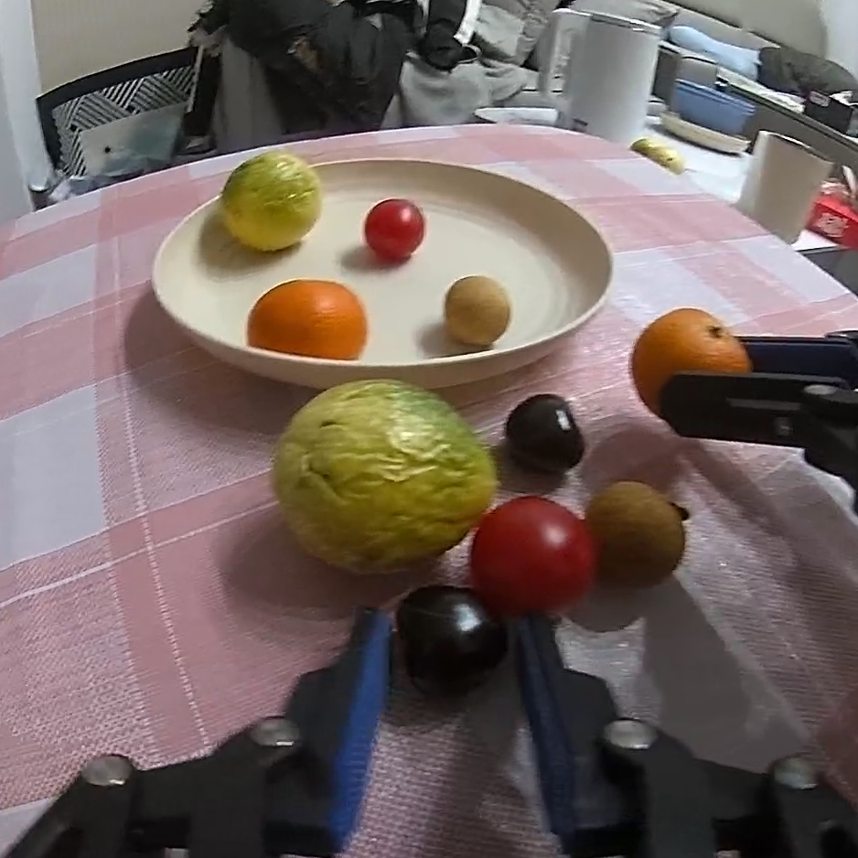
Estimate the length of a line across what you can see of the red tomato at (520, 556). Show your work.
Physical size: about 3.0 cm
Endpoints: (470, 556), (595, 556)
Apparent size = 595 - 470 = 125 px
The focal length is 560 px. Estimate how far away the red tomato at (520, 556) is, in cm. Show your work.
Depth = focal length * physical size / apparent size = 560 * 3.0 / 125 = 13.4 cm
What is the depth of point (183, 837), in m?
0.061
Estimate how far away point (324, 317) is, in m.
0.167
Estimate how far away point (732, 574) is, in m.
0.156
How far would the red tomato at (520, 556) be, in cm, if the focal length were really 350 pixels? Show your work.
Depth = focal length * physical size / apparent size = 350 * 3.0 / 125 = 8.4 cm
